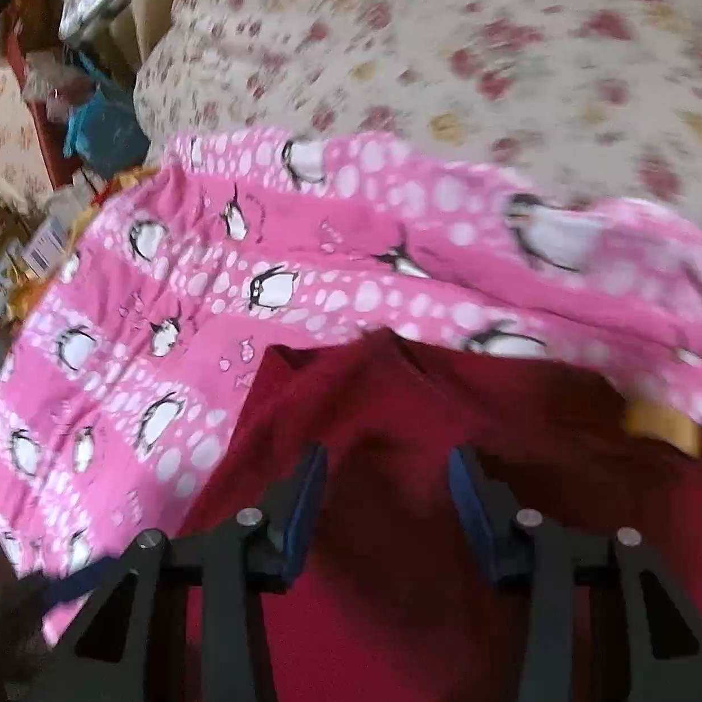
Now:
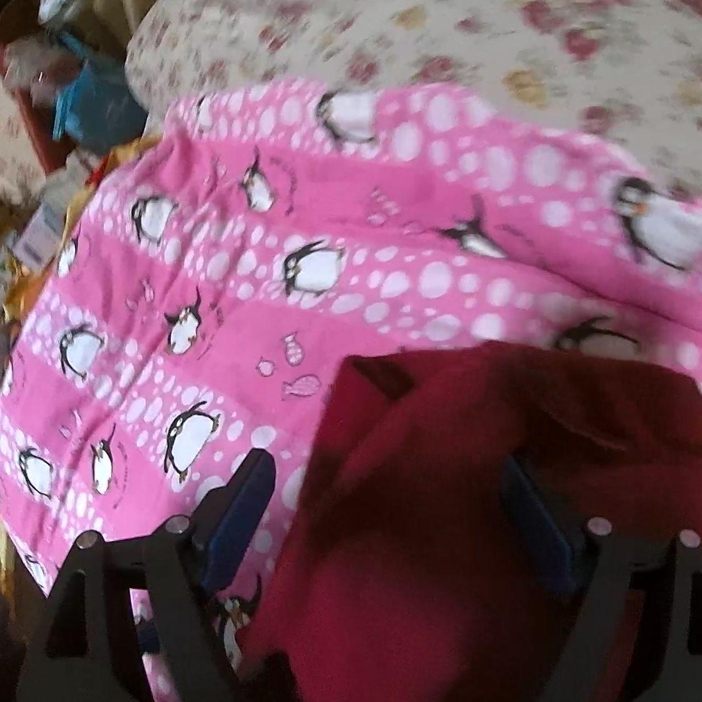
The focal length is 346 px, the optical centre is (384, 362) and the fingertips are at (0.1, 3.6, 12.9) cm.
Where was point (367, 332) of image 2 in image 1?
[306, 337]
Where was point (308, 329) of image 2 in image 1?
[261, 335]
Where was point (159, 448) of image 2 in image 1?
[134, 431]
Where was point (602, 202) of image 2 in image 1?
[497, 218]
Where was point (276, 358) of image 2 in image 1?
[233, 357]
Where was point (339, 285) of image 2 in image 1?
[292, 301]
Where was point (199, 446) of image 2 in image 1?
[164, 426]
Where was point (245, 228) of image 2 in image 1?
[222, 253]
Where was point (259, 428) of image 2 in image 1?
[213, 410]
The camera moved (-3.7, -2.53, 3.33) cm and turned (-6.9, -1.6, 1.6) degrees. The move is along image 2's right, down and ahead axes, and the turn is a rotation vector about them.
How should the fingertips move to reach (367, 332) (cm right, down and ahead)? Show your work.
In image 1: (306, 337)
Lens distortion: small
With the camera's turn undone = (306, 337) rotated by (6.9, 1.6, -1.6) degrees = (314, 297)
Disparity in x = 314 - 367 = -53 px
Pixels from centre = 314 - 384 = -70 px
Depth = (focal length * move right - pixels from centre * move ahead) / disparity = (346 * (-3.7) - (-70) * 3.33) / (-53) = (-1280.2 - (-233.1)) / (-53) = -1047.1 / (-53) = 19.8 cm
Right of the camera = (x - centre x) * depth / focal length = (367 - 384) * 19.8 / 346 = -1.0 cm
Down from the camera = (y - centre y) * depth / focal length = (332 - 362) * 19.8 / 346 = -1.7 cm
From the fingertips = (right, down, depth) - fingertips = (-1.0, -1.7, 19.8) - (0.1, 3.6, 12.9) = (-1.1, -5.3, 6.9) cm
If I closed now, would that point be between the fingertips? no
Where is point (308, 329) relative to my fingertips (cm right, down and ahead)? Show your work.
In image 1: (261, 335)
Lens distortion: too large to triangulate
Estimated depth ~ 20.3 cm
Right of the camera = (x - centre x) * depth / focal length = (308 - 384) * 20.3 / 346 = -4.5 cm
Down from the camera = (y - centre y) * depth / focal length = (329 - 362) * 20.3 / 346 = -1.9 cm
From the fingertips = (right, down, depth) - fingertips = (-4.5, -1.9, 20.3) - (0.1, 3.6, 12.9) = (-4.6, -5.5, 7.4) cm
If I closed now, would that point be between the fingertips? no
